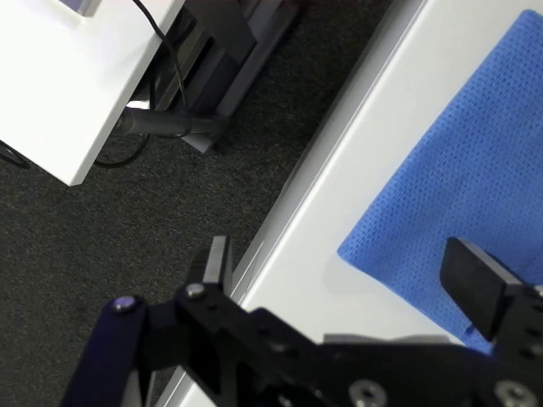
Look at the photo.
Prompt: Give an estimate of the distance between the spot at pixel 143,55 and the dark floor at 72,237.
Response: Looks like 98.3 centimetres.

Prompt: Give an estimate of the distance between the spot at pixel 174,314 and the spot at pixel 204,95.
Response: Looks like 93.7 centimetres.

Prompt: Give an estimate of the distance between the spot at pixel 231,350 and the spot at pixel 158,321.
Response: Looks like 2.6 centimetres.

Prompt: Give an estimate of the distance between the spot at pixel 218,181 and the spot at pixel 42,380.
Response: Looks like 92.2 centimetres.

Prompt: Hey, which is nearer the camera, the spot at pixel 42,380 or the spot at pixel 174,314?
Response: The spot at pixel 174,314 is closer.

